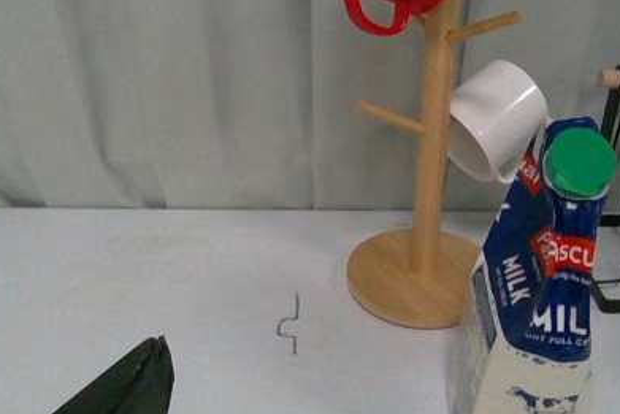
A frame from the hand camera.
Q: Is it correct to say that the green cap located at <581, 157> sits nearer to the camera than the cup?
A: yes
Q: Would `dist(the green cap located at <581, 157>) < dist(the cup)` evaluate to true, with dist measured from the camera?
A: yes
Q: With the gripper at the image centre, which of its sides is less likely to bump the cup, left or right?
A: left
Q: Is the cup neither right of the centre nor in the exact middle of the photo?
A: no
